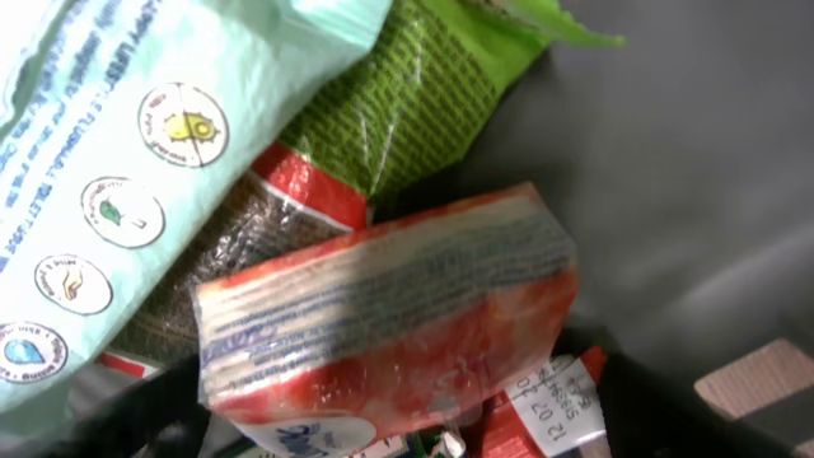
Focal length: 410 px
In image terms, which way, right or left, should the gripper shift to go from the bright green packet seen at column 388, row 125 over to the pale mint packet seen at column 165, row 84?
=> Left.
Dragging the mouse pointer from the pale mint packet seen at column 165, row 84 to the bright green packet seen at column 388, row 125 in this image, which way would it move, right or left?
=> Right.
